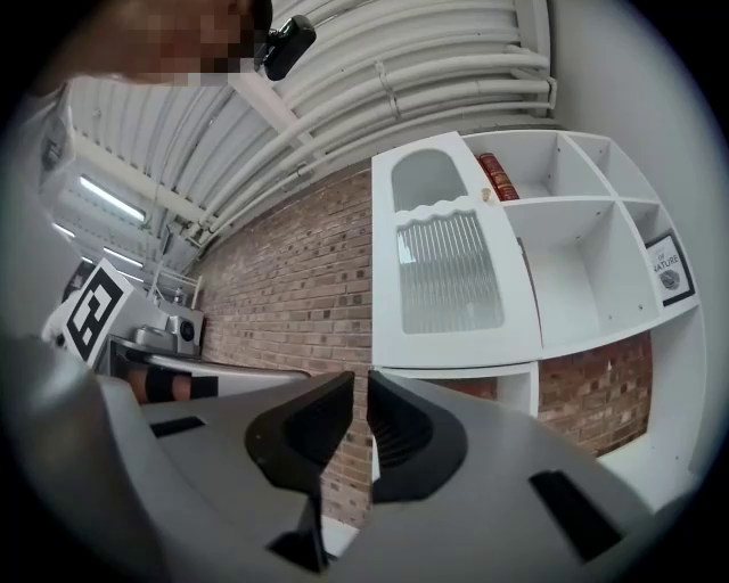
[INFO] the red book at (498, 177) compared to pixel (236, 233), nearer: red book at (498, 177)
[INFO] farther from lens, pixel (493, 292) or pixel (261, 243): pixel (261, 243)
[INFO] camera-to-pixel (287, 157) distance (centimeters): 102.5
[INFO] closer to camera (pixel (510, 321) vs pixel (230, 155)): pixel (510, 321)
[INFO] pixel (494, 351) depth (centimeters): 23.7
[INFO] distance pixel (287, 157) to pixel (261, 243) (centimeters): 73.1
